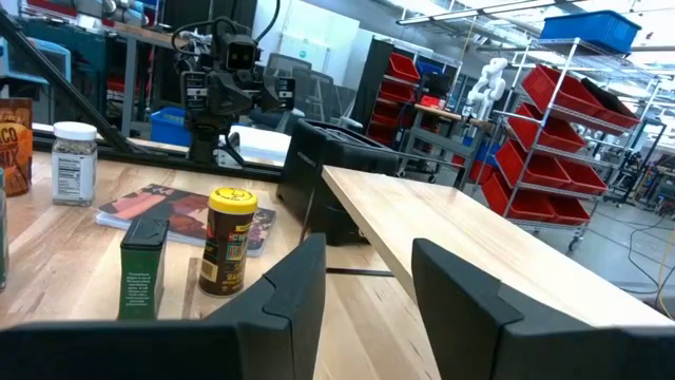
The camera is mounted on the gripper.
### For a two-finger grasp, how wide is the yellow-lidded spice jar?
Approx. 3.9 cm.

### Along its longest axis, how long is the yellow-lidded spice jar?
Approx. 11.8 cm.

